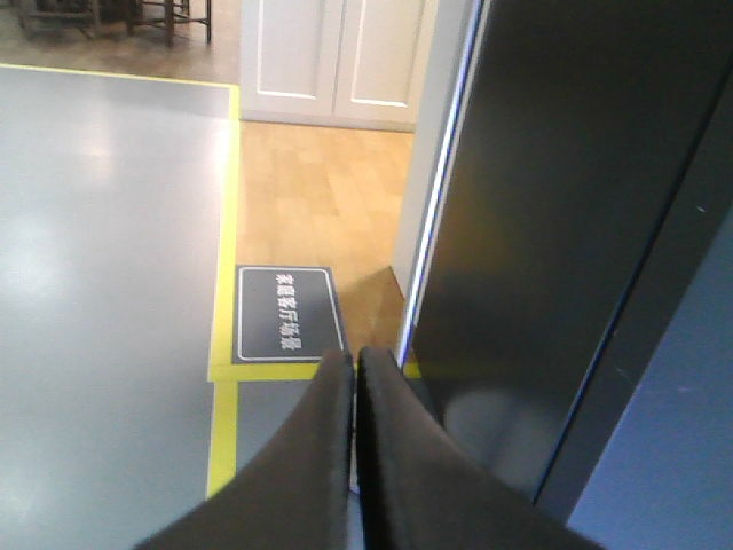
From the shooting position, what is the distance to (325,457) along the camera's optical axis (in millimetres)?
75

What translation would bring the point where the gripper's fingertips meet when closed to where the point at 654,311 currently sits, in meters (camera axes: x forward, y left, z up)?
(0.521, -0.339, -0.037)

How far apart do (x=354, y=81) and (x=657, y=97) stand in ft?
7.997

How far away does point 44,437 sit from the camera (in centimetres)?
118.9

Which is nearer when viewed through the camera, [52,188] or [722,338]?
[722,338]

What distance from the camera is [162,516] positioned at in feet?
3.507

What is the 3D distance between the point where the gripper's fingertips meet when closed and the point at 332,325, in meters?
1.479

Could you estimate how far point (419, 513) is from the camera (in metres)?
0.062

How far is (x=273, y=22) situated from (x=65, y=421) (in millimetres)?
2160

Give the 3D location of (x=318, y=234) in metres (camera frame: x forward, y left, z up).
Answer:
(2.005, 0.126, 0.061)

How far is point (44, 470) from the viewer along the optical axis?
1123 millimetres

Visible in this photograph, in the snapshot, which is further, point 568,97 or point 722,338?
point 568,97

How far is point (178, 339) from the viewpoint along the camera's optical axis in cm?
147.5

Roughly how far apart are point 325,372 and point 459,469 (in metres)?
0.038

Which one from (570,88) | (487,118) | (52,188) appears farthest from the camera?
(52,188)

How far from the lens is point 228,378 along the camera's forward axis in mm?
1378

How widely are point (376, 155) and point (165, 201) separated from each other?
106.2 centimetres

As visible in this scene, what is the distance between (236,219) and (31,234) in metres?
0.647

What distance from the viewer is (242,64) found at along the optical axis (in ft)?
9.332

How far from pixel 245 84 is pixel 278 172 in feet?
2.444

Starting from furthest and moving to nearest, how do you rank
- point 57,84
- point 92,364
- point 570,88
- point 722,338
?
point 57,84, point 92,364, point 570,88, point 722,338

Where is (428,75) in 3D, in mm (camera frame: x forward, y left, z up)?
(1579, -209, 494)

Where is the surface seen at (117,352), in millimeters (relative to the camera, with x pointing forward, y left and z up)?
(1413, 591, -252)

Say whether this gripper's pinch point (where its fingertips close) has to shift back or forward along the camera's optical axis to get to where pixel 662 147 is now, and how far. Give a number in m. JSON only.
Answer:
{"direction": "forward", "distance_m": 0.509}

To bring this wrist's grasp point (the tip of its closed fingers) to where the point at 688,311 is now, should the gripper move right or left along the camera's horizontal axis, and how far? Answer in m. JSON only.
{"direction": "right", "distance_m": 0.362}

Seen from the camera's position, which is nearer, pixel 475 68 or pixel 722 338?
pixel 722 338

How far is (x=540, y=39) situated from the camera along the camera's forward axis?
2.955ft
